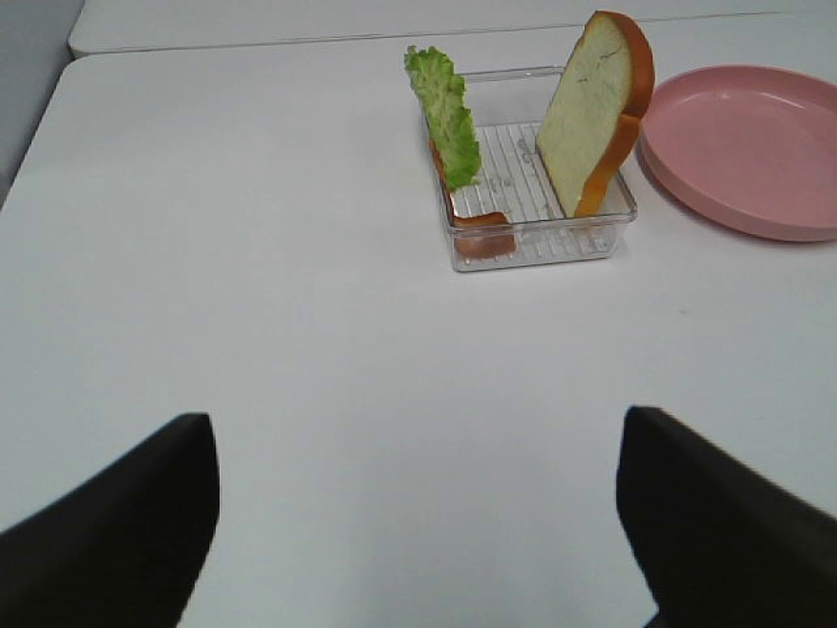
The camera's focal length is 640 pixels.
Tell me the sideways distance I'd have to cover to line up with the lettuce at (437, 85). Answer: Looks like 2.3cm to the right.
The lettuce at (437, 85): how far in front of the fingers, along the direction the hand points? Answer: 42.9cm or so.
